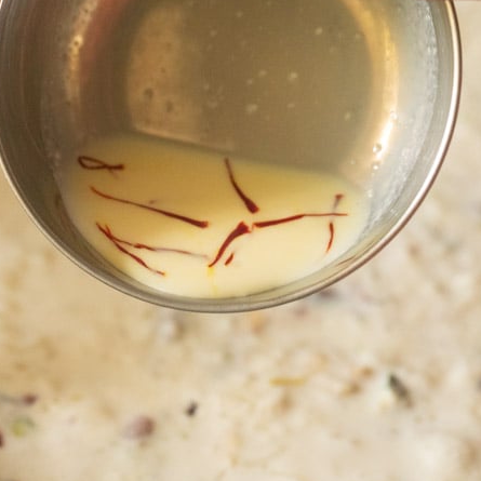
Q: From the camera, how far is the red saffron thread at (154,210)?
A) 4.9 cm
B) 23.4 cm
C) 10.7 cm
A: B
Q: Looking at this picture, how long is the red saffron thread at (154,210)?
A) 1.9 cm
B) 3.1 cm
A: A
